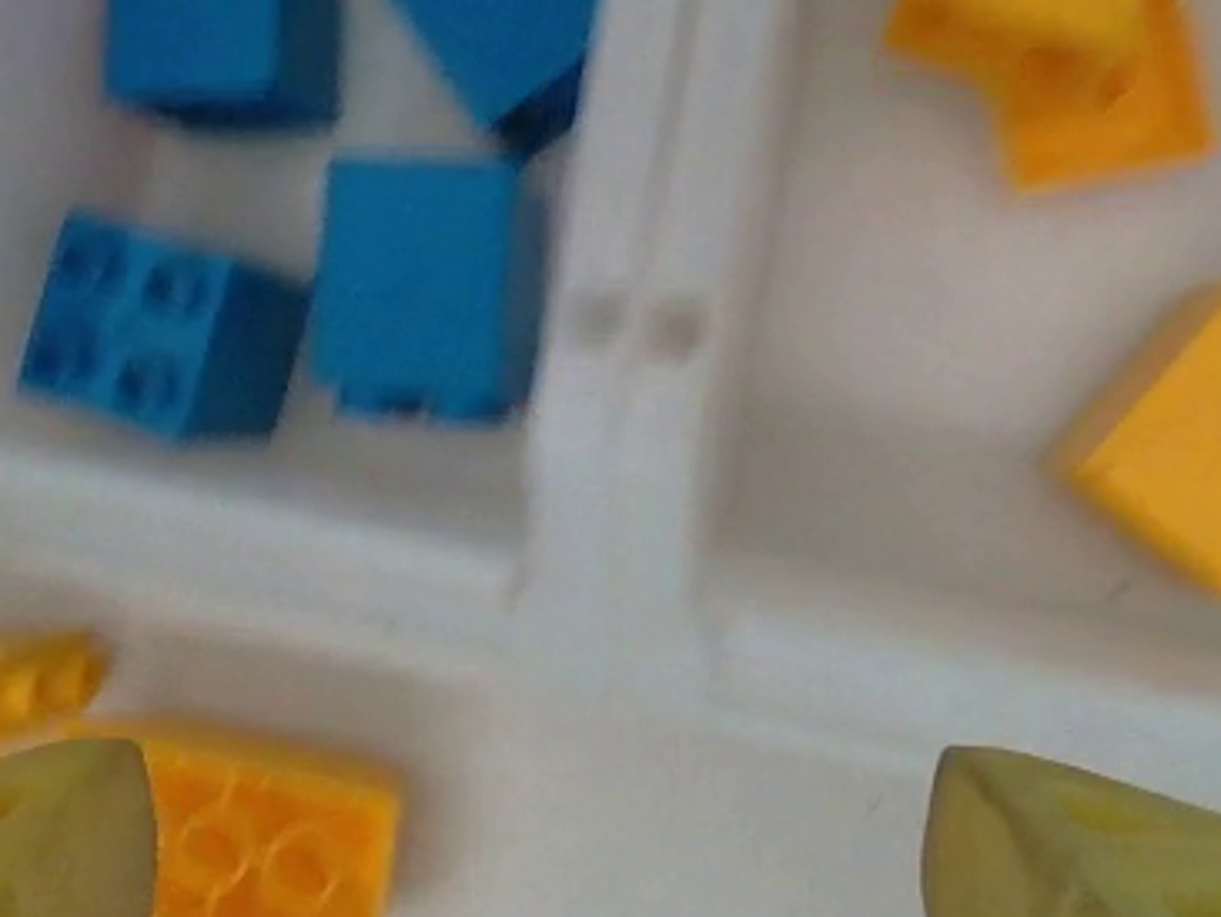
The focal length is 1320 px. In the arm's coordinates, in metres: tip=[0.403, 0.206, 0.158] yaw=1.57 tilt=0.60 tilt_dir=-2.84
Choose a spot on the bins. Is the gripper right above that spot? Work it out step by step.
Bins: pixel (613, 322)
Spot straight below the gripper: (667, 647)
Gap right in the image: about -0.003 m
Gap up in the image: about 0.042 m
Image right, in the arm's axes = (cos(yaw), sin(yaw)) = (cos(1.57), sin(1.57)) = (0.001, 1.000)
Image up, in the arm's axes = (-sin(yaw), cos(yaw)) = (-1.000, 0.001)
Move = gap right * image right + gap up * image up = -0.003 * (0.001, 1.000) + 0.042 * (-1.000, 0.001) = (-0.042, -0.003) m
Target = tip + move = (0.403, 0.206) + (-0.042, -0.003) = (0.361, 0.203) m
Distance to move = sqrt((-0.042)^2 + (-0.003)^2) = 0.042 m
Lined up (within 0.02 m)? 0.042 >= 0.02, so no
